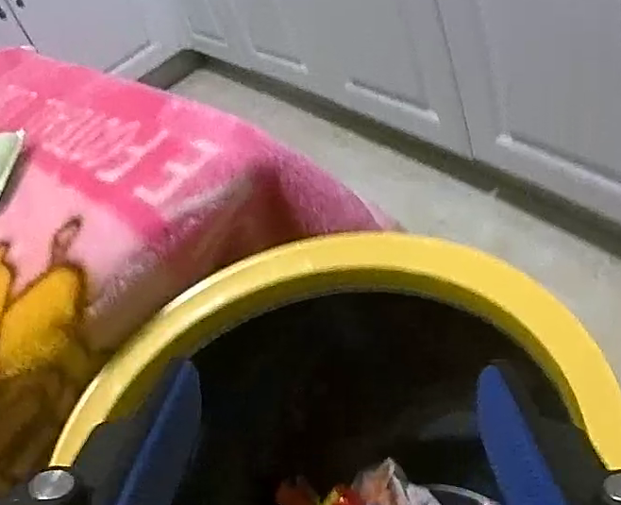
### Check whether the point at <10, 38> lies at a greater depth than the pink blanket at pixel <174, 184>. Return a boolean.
true

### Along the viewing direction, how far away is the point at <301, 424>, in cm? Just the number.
38.4

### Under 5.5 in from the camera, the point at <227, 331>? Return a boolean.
false

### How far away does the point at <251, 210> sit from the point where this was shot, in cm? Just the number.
33.5

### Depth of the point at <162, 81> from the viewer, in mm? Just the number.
1816

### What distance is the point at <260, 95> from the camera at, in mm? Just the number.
1563

